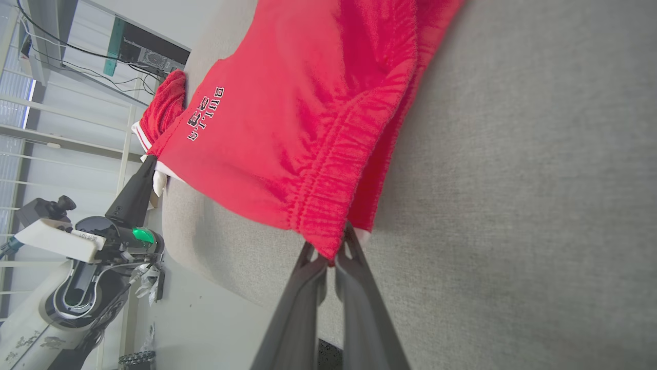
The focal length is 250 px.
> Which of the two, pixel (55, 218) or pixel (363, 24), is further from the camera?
Pixel (55, 218).
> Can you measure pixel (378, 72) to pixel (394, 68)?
10 mm.
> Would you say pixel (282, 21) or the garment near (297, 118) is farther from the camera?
Pixel (282, 21).
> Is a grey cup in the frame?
No.
